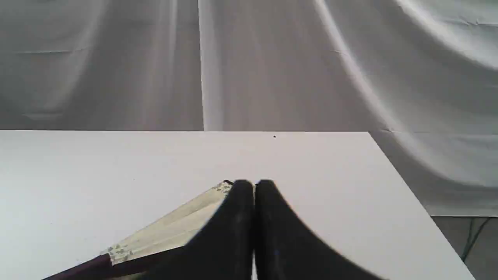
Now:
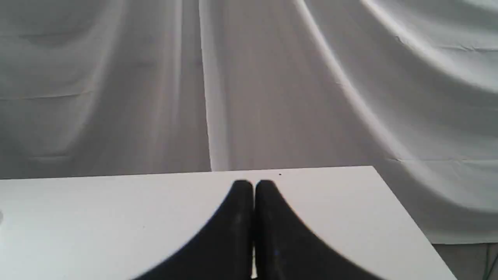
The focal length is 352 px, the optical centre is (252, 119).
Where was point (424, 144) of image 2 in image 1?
[418, 118]
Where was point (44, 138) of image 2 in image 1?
[35, 95]
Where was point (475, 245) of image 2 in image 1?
[460, 219]
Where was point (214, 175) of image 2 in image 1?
[208, 137]
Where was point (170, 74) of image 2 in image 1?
[165, 34]
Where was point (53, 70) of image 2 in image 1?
[44, 24]
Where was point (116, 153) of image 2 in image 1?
[109, 114]
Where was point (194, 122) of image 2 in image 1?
[189, 85]
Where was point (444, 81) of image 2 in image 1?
[444, 55]
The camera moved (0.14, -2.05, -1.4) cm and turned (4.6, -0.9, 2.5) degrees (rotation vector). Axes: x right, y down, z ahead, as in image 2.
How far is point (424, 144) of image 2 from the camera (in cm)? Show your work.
Match in image 1: (418, 118)
Lens distortion: small
Without the rotation = (418, 118) rotated by (-4.6, 0.9, -2.5) degrees = (426, 139)
Disparity in y = 139 - 144 = -5 px, too small to triangulate
Depth: about 144.2 cm
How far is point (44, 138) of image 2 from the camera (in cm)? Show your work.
Match in image 1: (35, 95)
Lens distortion: small
Without the rotation = (35, 95) rotated by (-4.6, 0.9, -2.5) degrees = (43, 133)
Disparity in y = 133 - 138 = -5 px, too small to triangulate
Depth: about 144.5 cm
